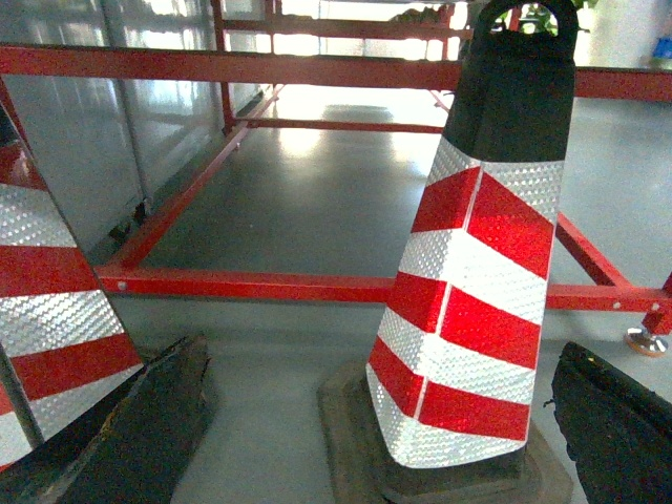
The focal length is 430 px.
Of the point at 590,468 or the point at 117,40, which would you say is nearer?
the point at 590,468

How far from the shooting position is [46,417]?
0.49 meters

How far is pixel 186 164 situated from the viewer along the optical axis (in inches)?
63.08

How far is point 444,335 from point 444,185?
17.3 cm

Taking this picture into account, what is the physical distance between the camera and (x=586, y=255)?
1.01 m

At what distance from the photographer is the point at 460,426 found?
56.1 centimetres

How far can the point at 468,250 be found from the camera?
451 millimetres

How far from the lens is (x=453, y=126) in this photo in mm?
461

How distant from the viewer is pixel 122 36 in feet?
3.63

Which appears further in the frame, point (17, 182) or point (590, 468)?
point (17, 182)

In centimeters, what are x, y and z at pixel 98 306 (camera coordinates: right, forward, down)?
(-31.9, 54.7, 5.7)

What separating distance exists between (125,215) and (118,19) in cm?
50.4

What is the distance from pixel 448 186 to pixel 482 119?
3.12 inches

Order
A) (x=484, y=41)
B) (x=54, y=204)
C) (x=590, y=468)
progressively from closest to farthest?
(x=590, y=468), (x=484, y=41), (x=54, y=204)

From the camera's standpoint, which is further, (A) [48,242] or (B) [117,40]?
(B) [117,40]

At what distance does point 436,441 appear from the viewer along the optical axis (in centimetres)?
56.6

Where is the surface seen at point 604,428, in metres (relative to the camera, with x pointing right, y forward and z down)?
(0.051, 0.083, 0.033)

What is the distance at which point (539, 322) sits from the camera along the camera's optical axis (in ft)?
1.69

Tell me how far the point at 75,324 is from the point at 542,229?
55.7 cm

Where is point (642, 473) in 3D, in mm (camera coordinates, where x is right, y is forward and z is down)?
(52, 74, 37)

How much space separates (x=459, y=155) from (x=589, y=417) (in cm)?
39.2

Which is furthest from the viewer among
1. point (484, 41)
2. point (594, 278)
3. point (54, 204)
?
point (594, 278)

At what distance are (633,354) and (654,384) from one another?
0.08 metres
